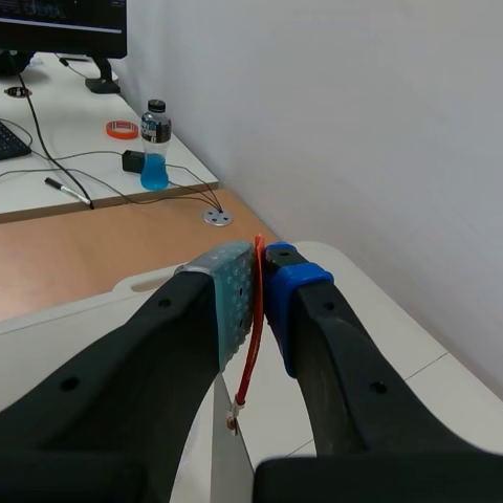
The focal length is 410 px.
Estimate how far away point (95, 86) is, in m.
1.421
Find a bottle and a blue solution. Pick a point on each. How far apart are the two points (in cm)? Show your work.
Bottle: at (156, 125), depth ≈ 94.6 cm
Blue solution: at (153, 175), depth ≈ 104.0 cm
Gap in the image plane ≈ 10.8 cm
Depth gap = 104.0 - 94.6 = 9.4 cm
Total distance = √(gap in the image plane² + depth gap²) = √(10.8² + 9.4²) = 14.3 cm
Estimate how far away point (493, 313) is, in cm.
62.8
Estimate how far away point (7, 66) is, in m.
1.314
